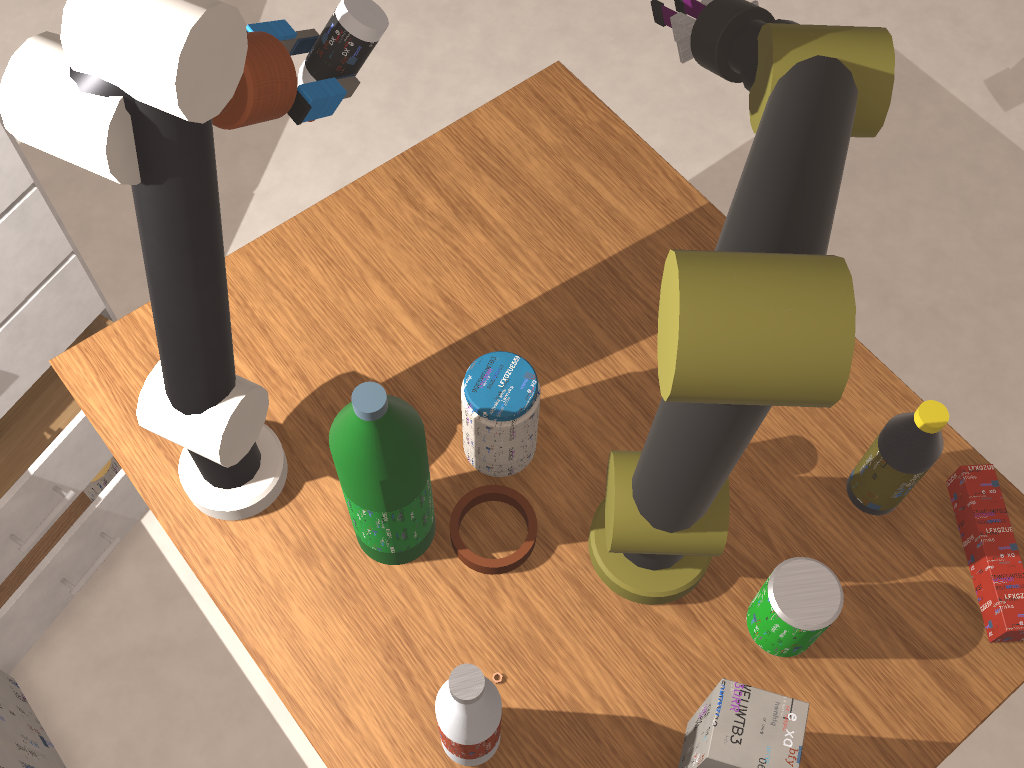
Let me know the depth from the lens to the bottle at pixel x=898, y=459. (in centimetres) approx. 112.8 centimeters
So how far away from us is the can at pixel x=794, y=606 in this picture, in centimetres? approx. 108.1 centimeters
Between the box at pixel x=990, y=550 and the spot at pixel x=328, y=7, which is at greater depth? the spot at pixel x=328, y=7
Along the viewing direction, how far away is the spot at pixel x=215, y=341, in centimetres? approx. 100.3 centimeters
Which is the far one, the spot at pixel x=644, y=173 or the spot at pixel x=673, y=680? the spot at pixel x=644, y=173
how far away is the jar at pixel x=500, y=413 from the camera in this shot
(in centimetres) approx. 112.4 centimeters
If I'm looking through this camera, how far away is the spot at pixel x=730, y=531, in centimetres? approx. 123.2 centimeters
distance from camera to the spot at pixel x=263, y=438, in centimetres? approx. 123.6 centimeters
